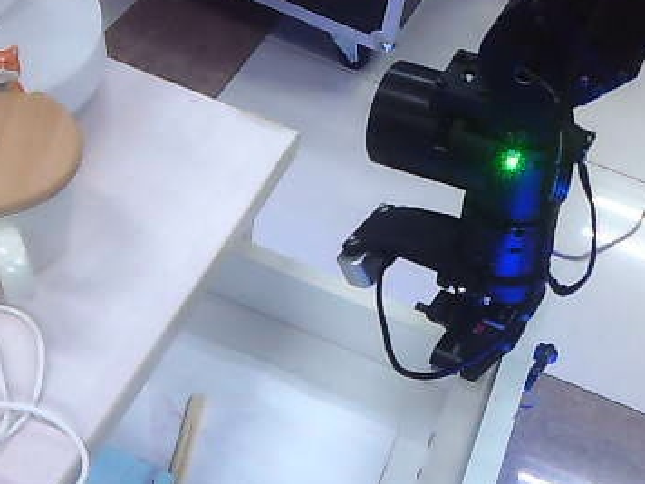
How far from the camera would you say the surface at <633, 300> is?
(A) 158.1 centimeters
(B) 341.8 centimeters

(A) 158.1 centimeters

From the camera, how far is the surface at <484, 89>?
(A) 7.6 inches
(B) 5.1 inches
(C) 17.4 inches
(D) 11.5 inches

(C) 17.4 inches

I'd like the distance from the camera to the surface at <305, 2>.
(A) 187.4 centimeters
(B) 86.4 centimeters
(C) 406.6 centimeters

(A) 187.4 centimeters

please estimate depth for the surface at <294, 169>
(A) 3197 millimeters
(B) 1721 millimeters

(B) 1721 millimeters

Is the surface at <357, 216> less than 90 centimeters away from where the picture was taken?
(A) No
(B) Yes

(A) No

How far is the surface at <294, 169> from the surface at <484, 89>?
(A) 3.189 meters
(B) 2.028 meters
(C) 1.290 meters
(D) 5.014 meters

(C) 1.290 meters

